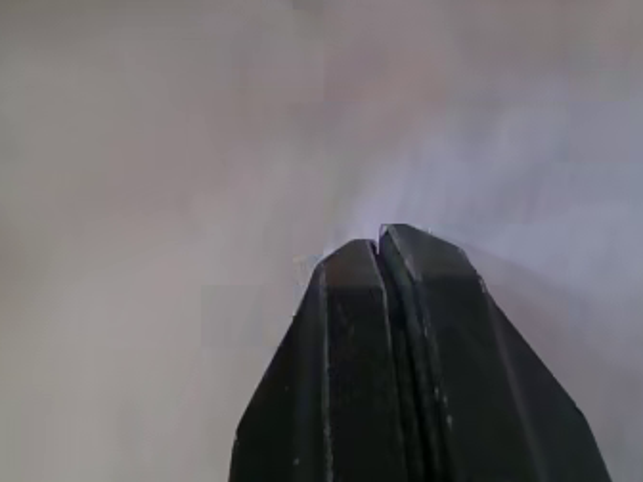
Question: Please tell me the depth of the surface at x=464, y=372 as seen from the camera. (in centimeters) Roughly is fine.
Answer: 7 cm

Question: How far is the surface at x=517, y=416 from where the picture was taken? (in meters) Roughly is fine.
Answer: 0.06 m

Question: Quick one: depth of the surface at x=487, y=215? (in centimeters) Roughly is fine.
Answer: 12 cm

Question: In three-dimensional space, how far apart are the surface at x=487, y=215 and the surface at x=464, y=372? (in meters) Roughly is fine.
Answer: 0.05 m

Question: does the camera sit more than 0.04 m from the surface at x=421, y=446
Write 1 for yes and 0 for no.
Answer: 1

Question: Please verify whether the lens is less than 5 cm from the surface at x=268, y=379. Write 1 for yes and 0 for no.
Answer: 0

